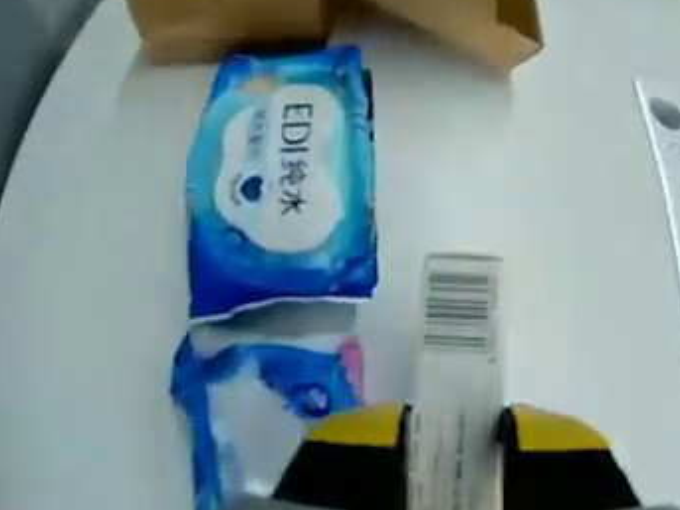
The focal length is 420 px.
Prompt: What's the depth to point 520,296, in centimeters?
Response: ~24.0 centimeters

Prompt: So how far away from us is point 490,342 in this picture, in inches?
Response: ~4.6 inches

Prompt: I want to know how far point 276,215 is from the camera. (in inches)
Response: ~8.8 inches

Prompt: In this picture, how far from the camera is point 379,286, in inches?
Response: ~9.7 inches

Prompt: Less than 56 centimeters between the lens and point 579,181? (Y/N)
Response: Y

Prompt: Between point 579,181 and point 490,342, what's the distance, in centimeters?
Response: ~20.7 centimeters

